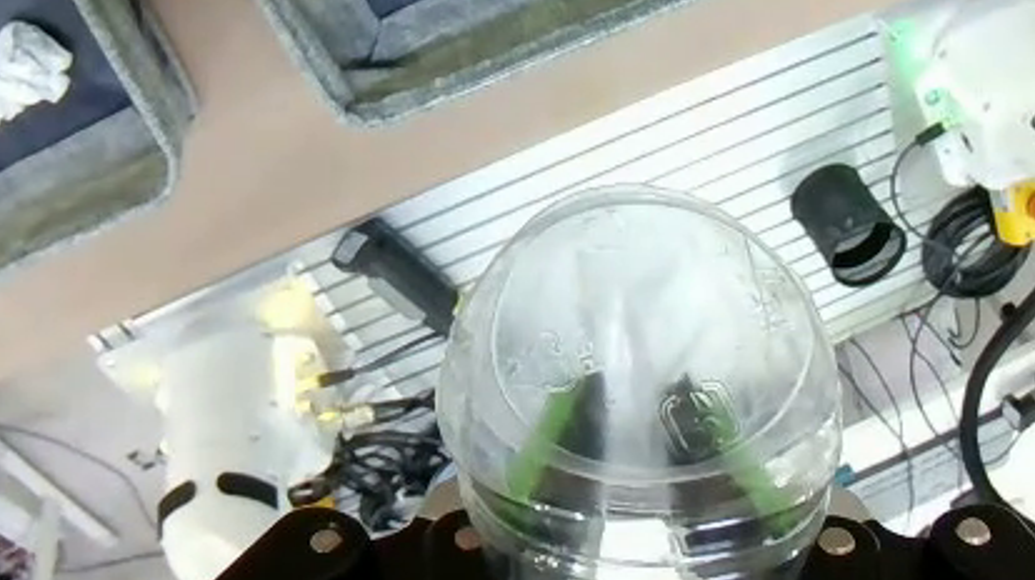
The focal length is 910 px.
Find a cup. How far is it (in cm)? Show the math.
Location: (638, 433)
Edges: (472, 518), (838, 418)
Span in pixels = √((838 − 472)² + (518 − 418)²) = 379 px
Real span ≈ 4.7 cm
Distance from the camera = focal length × real span ÷ span in pixels = 910 × 4.7 ÷ 379 = 11.3 cm
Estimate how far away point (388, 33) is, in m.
0.536
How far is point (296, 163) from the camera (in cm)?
58.3
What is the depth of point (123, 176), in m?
0.514
